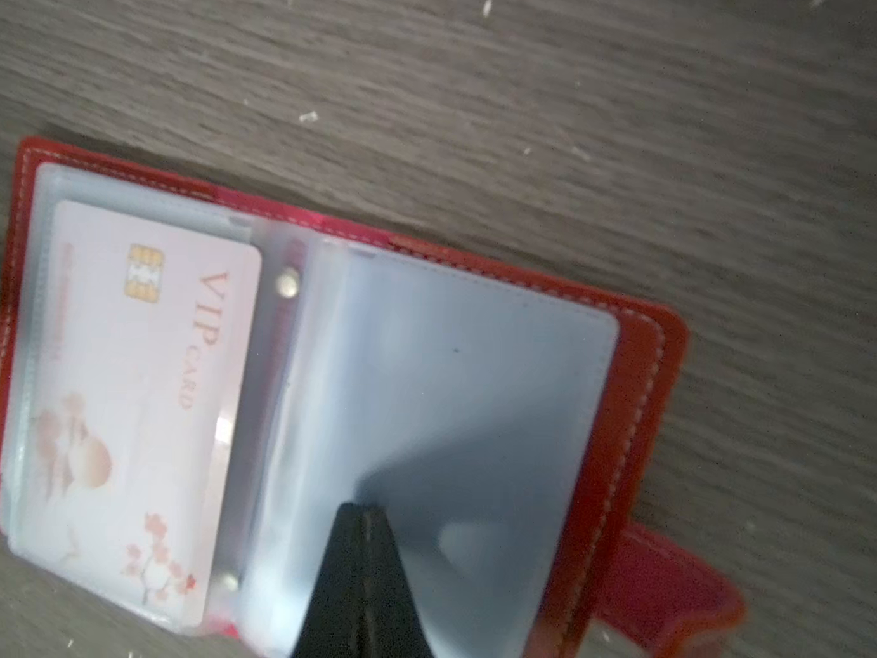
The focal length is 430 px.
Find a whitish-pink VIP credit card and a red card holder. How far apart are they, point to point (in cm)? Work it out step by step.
Whitish-pink VIP credit card: pixel (151, 398), depth ~ 9.8 cm
Red card holder: pixel (652, 358), depth ~ 8.2 cm
Difference in the image plane ~ 10.5 cm
Depth difference = 9.8 - 8.2 = 1.6 cm
Straight-line distance = sqrt(difference in the image plane**2 + depth difference**2) = sqrt(10.5**2 + 1.6**2) = 10.6 cm
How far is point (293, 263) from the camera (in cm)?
9.1
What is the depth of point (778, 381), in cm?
7.9
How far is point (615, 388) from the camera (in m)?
0.08
